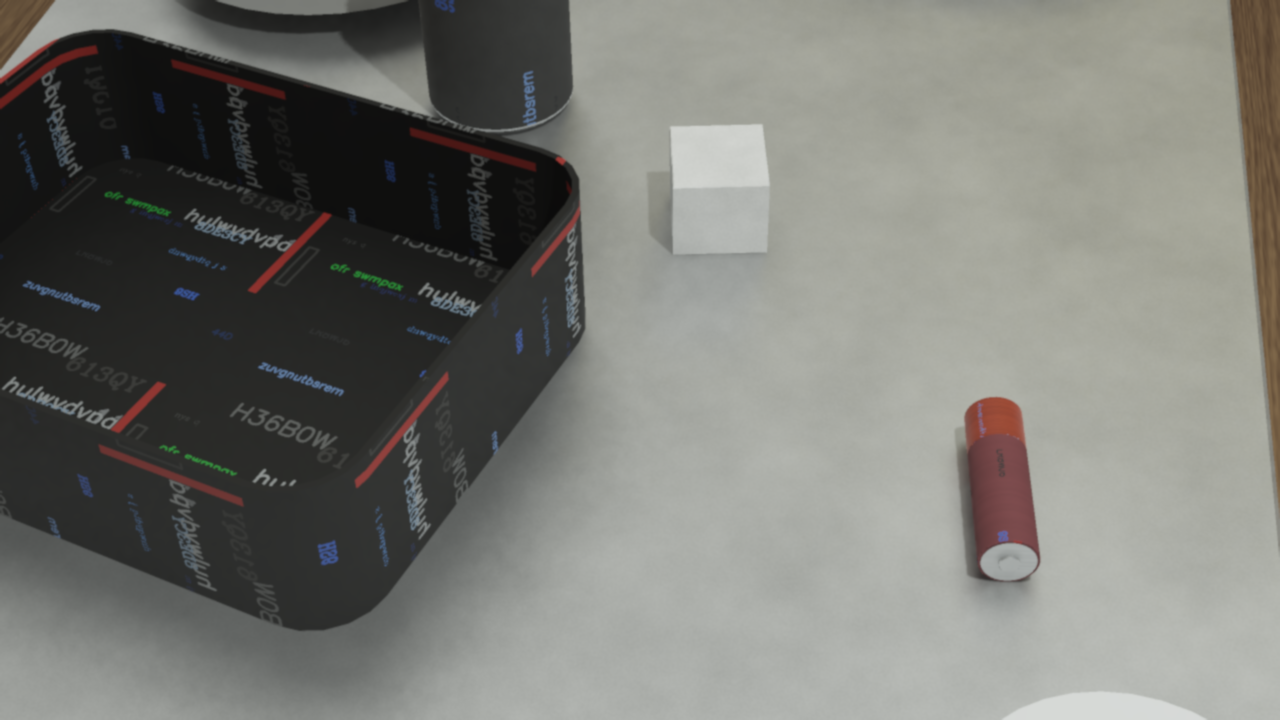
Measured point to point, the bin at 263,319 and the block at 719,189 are 0.189 metres apart.
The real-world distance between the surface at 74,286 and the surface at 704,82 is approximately 0.297 metres.
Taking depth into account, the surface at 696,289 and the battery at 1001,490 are 0.168 metres apart.
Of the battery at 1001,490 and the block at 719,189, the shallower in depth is the battery.
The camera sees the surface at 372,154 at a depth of 0.736 metres.
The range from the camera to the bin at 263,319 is 0.722 metres.
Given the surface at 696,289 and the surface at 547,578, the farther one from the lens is the surface at 696,289.
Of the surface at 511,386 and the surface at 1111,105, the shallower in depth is the surface at 511,386.
